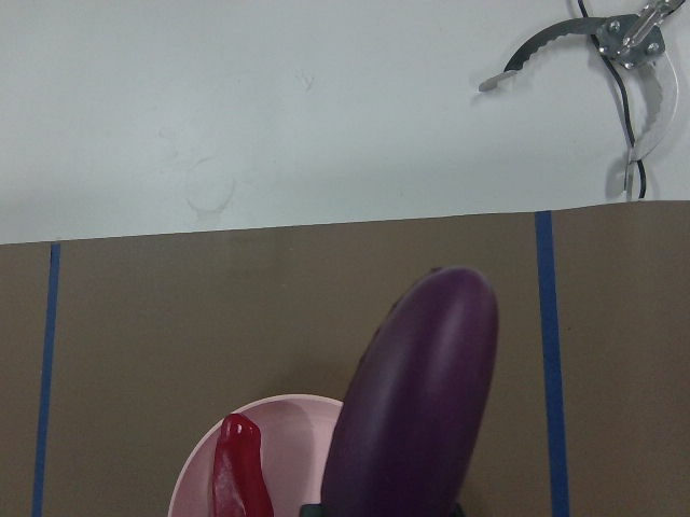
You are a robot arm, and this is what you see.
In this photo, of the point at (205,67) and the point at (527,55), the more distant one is the point at (205,67).
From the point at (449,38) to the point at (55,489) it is 20.8 inches.
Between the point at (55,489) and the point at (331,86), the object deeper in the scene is the point at (331,86).
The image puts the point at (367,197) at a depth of 18.6 inches.
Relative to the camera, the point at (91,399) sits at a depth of 16.3 inches.
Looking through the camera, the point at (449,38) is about 18.6 inches away.
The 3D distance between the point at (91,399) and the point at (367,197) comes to 11.6 inches.
